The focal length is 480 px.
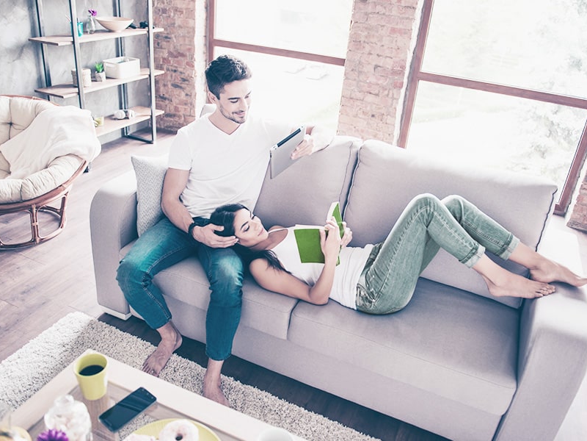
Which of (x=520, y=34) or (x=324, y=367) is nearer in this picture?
(x=324, y=367)

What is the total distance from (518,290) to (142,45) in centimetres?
415

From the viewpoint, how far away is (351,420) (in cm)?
185

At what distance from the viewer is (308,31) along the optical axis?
13.9ft

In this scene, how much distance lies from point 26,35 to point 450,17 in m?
3.16

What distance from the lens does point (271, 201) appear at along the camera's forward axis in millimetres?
2224

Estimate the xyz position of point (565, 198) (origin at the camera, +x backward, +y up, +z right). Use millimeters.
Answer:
(-3758, 171, 2143)

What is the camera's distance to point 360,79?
12.8 feet

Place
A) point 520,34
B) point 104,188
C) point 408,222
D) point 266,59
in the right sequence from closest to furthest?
1. point 408,222
2. point 104,188
3. point 520,34
4. point 266,59

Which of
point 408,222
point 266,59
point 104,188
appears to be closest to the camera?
point 408,222

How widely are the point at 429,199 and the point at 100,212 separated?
54.1 inches

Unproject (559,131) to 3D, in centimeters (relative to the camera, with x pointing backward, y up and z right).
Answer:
(-366, 68, 204)

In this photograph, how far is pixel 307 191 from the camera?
7.08ft

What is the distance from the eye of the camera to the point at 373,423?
6.07 feet

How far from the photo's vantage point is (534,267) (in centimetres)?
181

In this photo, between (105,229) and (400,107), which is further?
(400,107)

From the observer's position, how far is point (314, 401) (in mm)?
1916

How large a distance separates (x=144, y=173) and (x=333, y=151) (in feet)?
2.74

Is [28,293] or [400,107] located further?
[400,107]

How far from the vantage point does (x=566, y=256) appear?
6.30 feet

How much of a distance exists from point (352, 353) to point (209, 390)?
1.87ft

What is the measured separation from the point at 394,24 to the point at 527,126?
1313 millimetres

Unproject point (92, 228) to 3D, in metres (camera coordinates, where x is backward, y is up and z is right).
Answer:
(-2.10, -0.03, -0.89)
